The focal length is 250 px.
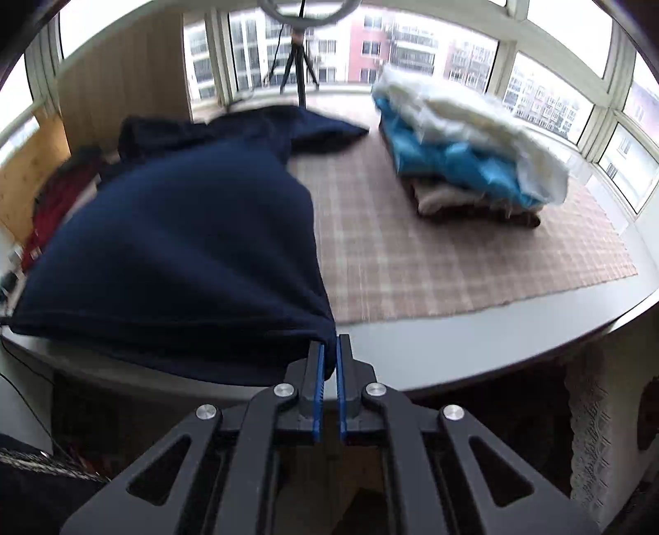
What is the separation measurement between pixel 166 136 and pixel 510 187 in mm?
674

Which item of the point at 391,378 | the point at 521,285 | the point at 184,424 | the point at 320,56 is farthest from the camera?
the point at 320,56

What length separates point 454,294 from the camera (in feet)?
0.893

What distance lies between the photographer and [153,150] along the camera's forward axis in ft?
1.358

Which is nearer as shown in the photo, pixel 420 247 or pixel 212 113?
pixel 420 247

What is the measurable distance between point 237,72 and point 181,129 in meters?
0.301

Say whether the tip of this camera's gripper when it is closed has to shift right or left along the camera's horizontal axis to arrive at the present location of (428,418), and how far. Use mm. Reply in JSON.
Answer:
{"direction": "right", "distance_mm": 30}

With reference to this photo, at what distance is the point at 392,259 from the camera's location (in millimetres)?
296

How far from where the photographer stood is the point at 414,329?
25.0 cm

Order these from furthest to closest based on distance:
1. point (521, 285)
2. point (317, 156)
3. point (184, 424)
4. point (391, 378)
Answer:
point (317, 156) > point (521, 285) > point (391, 378) > point (184, 424)

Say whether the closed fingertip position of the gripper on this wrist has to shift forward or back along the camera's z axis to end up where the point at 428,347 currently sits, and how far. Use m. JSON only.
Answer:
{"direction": "forward", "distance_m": 0.111}

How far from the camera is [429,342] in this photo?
0.794 ft

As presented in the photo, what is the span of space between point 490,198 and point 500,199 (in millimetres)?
16

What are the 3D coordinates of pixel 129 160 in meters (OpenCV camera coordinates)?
(-0.474, -0.266, 0.408)

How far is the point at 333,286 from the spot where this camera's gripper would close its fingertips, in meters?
0.148

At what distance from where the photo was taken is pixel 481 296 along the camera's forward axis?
0.270 m

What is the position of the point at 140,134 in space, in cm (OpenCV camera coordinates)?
(-44.1, -32.2, 39.5)

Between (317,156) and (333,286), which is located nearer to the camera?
(333,286)

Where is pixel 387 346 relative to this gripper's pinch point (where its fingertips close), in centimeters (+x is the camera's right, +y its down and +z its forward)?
(5.5, 3.6, 11.1)

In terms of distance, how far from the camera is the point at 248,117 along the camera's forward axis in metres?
0.483

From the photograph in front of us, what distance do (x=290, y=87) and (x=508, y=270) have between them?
0.739 metres

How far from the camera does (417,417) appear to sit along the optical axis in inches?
2.65

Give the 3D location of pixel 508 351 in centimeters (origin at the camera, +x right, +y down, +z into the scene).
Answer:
(20.6, 9.0, 23.3)

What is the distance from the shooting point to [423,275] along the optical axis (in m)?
0.284

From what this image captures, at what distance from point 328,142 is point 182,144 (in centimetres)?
32.0

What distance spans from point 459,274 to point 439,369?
0.123 meters

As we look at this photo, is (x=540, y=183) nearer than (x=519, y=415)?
Yes
